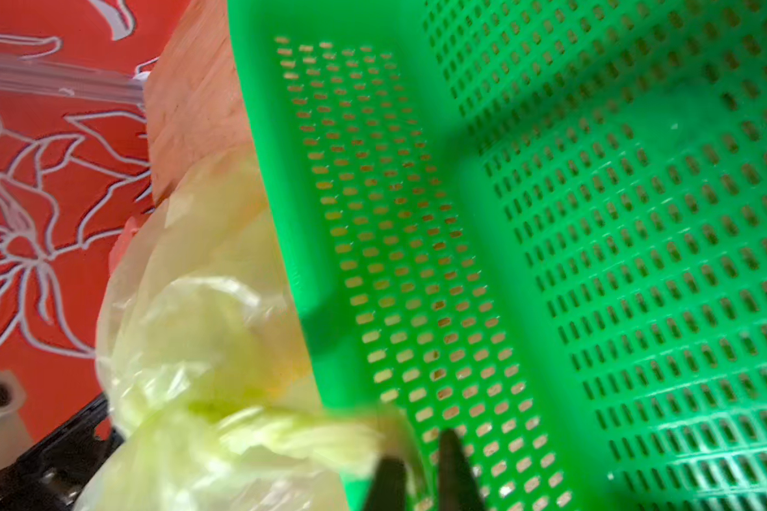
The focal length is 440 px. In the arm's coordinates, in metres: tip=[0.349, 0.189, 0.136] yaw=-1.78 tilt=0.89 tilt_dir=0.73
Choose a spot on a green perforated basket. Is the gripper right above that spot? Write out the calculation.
Green perforated basket: pixel (652, 99)
Going straight down, the gripper lands at: (632, 344)
Offset right in the image ≈ 0.009 m
Offset up in the image ≈ 0.092 m
Image right, in the arm's axes = (cos(yaw), sin(yaw)) = (cos(-1.78), sin(-1.78)) = (-0.208, -0.978)
Image up, in the arm's axes = (-sin(yaw), cos(yaw)) = (0.978, -0.208)
Move = offset right × image right + offset up × image up = 0.009 × (-0.208, -0.978) + 0.092 × (0.978, -0.208) = (0.088, -0.028) m
New position = tip + move = (0.349, 0.189) + (0.088, -0.028) = (0.437, 0.161) m
Length of the move = √(0.088² + (-0.028)²) = 0.092 m
Lined up (within 0.02 m)? 0.092 ≥ 0.02, so no
